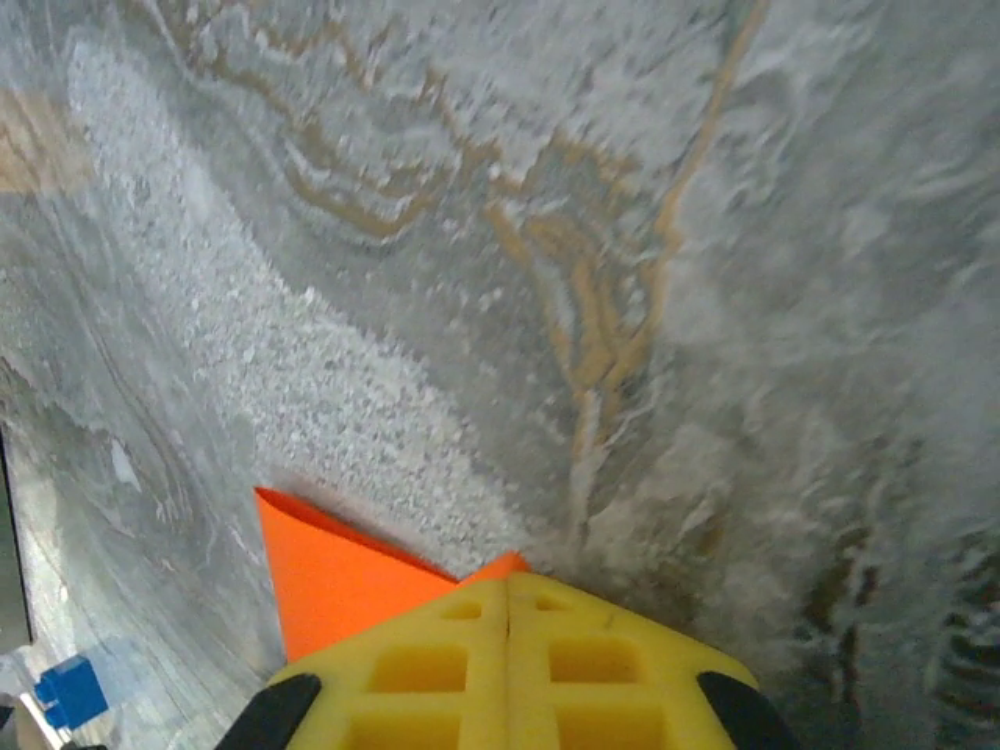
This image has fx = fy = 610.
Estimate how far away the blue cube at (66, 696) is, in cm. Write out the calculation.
Real size ≈ 3.3 cm
Opposite edges: (42, 709), (97, 681)
Size in pixels = √((97 - 42)² + (709 - 681)²) = 62 px
Distance = focal length · real size / size in pixels = 610 · 3.3 / 62 = 32.5 cm
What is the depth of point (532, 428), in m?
0.084
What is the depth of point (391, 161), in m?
0.087
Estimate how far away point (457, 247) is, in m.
0.084
